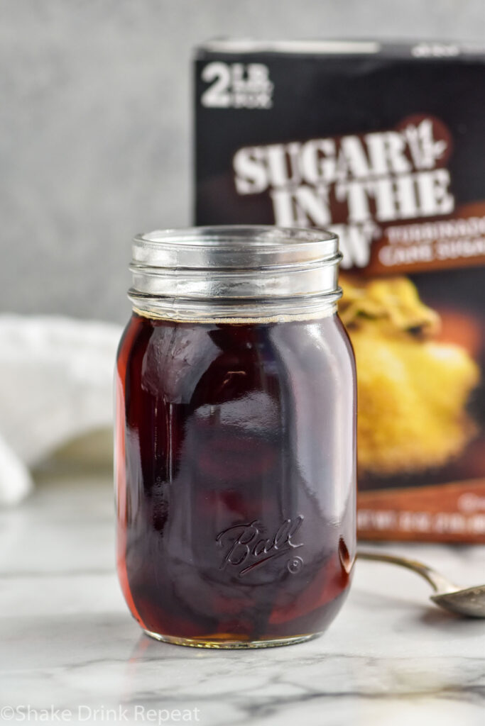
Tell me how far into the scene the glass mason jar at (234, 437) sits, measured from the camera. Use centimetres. 48.0 centimetres
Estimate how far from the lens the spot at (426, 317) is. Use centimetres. 60.9 centimetres
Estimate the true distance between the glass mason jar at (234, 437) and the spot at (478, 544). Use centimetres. 17.6 centimetres
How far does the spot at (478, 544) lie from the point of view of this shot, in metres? 0.620 metres
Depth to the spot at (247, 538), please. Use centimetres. 48.5 centimetres
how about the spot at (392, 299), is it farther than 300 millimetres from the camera Yes
